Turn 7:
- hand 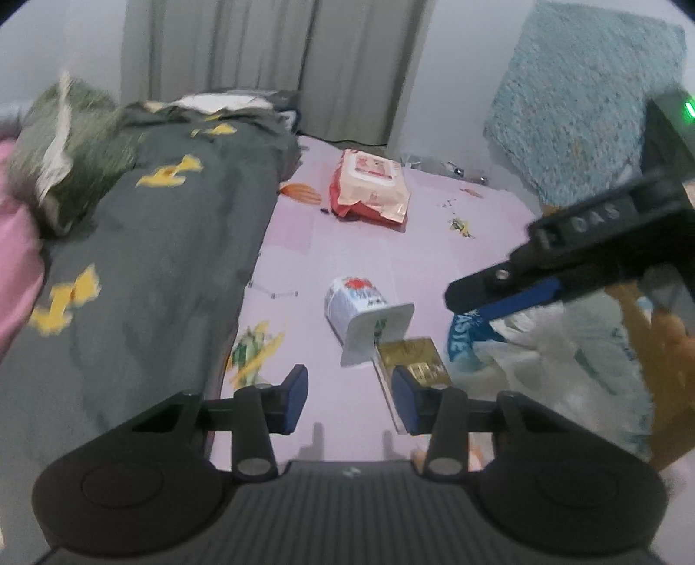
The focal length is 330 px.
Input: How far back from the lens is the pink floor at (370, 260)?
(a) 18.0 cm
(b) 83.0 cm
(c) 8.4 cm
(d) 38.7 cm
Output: d
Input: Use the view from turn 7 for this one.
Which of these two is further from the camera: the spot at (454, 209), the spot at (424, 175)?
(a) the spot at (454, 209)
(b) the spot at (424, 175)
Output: b
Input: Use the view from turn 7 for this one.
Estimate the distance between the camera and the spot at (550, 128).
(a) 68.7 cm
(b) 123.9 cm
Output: b
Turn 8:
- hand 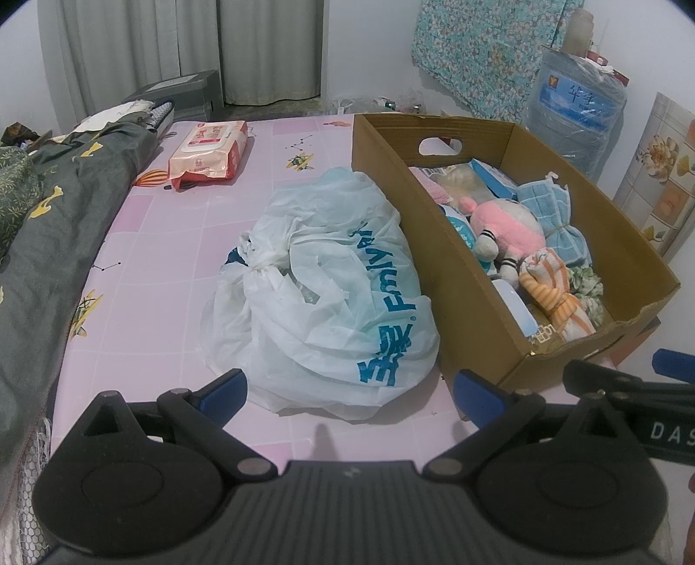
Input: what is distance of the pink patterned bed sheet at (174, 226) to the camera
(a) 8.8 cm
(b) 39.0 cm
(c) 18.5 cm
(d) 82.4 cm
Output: b
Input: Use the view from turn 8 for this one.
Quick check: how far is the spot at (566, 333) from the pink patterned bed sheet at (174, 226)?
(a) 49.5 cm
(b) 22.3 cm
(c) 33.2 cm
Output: a
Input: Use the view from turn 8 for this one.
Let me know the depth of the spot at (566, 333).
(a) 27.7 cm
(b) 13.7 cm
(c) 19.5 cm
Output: a
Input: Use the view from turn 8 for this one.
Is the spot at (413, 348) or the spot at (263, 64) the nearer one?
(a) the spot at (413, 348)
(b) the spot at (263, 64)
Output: a
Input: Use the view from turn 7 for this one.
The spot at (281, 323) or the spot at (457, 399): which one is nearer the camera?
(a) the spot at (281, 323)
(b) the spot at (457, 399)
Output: b
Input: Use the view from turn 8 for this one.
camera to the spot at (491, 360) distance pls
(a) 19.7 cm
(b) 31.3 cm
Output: a
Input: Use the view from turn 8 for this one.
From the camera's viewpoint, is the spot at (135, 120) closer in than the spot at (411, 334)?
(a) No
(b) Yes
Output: a
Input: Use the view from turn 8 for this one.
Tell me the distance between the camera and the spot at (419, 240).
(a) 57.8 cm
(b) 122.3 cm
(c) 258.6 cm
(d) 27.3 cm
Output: d
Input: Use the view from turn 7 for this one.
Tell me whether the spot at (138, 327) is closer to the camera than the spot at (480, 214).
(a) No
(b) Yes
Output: b
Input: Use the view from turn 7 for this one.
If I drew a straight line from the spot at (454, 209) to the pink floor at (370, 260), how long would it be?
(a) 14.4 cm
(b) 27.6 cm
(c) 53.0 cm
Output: b
